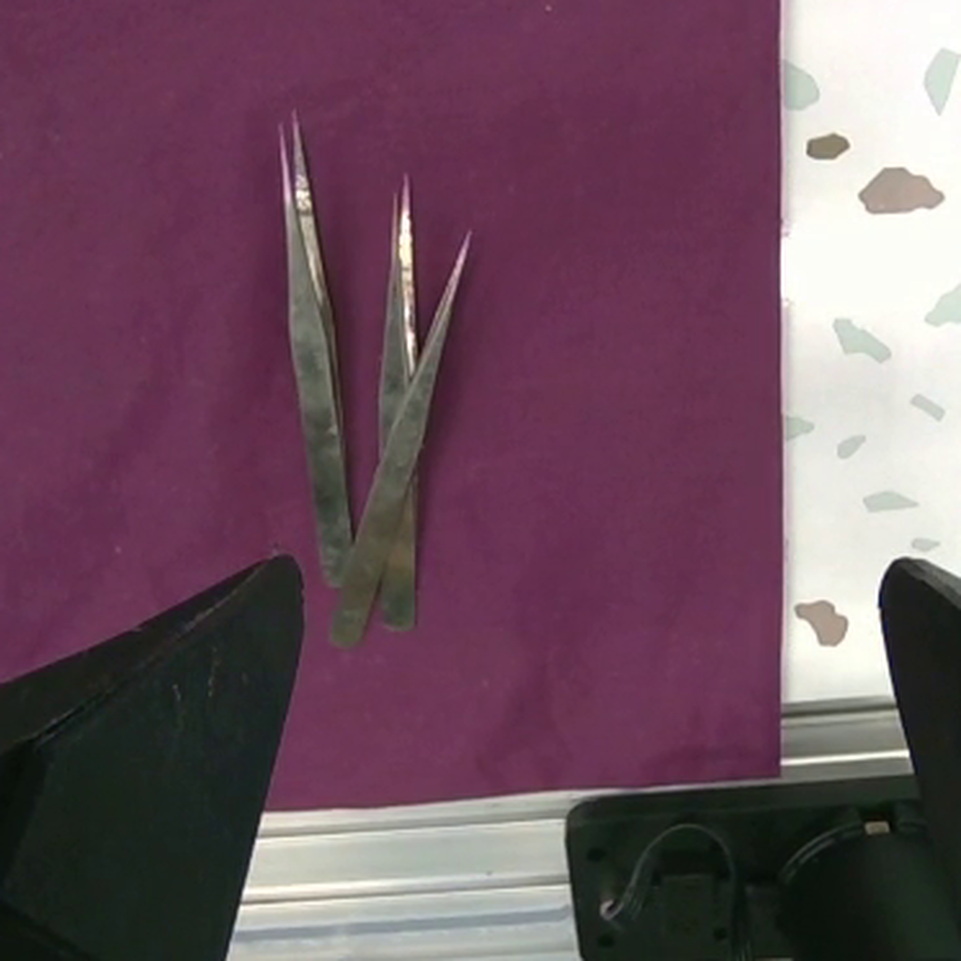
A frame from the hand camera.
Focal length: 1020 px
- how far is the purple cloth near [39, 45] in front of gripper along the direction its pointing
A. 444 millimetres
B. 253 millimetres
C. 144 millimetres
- C.
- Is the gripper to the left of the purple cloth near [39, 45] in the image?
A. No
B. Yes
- A.
